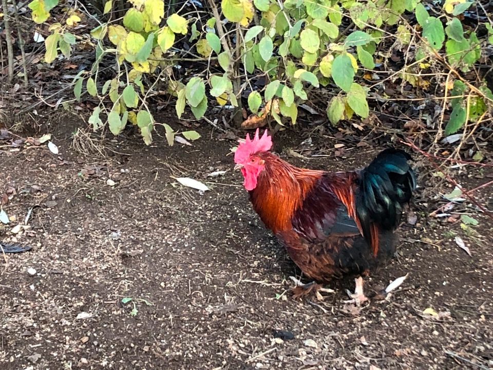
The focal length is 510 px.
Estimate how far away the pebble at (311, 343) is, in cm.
271.3
